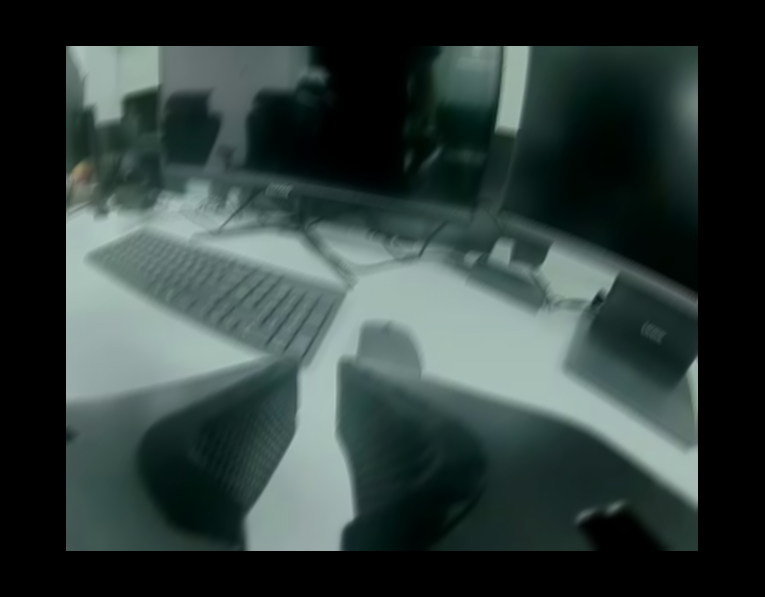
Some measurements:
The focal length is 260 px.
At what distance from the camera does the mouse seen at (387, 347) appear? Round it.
around 10 inches
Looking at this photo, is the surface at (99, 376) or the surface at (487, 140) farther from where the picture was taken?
the surface at (487, 140)
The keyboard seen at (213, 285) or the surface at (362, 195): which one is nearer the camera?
the keyboard seen at (213, 285)
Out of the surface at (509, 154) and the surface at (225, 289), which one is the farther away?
the surface at (509, 154)
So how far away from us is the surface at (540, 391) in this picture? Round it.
around 11 inches
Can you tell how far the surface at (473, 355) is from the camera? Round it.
around 12 inches
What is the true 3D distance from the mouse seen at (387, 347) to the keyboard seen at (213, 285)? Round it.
around 9 inches
